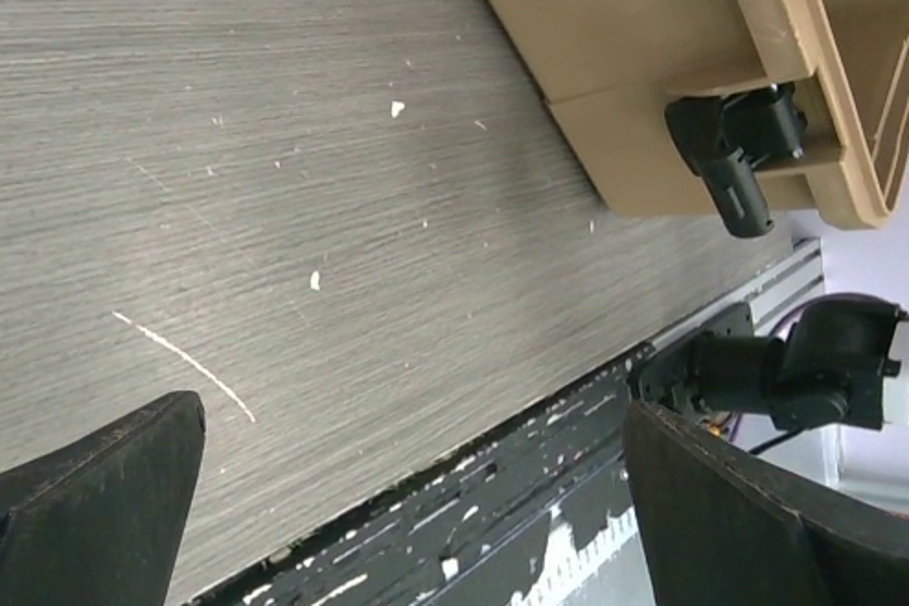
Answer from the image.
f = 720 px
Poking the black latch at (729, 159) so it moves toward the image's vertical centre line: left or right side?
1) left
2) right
2) right

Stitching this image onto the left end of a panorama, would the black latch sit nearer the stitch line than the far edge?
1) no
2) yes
2) yes

